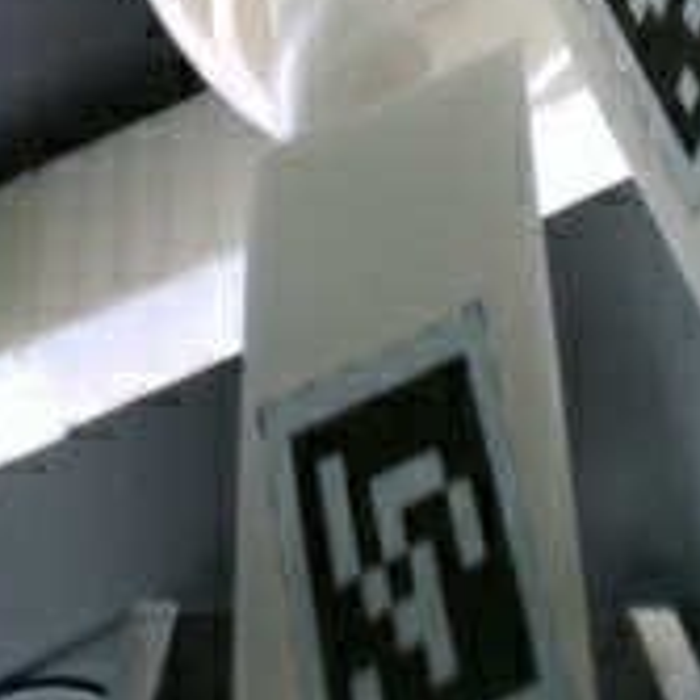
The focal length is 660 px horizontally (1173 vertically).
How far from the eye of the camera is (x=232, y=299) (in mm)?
148

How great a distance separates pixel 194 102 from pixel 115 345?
0.121 ft

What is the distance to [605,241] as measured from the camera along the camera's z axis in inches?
8.18

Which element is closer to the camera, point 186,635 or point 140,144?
point 186,635

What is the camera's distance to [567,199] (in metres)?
0.148

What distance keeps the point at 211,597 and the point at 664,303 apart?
7.34 inches

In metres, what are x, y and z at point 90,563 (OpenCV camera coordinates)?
(-0.096, 0.044, 0.249)

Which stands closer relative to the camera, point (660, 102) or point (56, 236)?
point (660, 102)

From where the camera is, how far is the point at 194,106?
0.509 ft

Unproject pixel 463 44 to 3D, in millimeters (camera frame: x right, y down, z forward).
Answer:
(24, -36, 136)

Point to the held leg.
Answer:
[383,341]

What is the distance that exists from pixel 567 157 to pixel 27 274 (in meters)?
0.121

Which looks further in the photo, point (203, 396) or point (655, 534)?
point (655, 534)

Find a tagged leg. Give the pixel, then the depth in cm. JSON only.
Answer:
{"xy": [697, 6], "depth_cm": 8.0}

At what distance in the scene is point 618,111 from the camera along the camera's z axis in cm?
9.4

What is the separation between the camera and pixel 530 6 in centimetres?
13.2

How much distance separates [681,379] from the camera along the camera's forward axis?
258 millimetres

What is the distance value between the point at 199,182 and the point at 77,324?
3.1cm

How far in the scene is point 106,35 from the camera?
5.78 inches
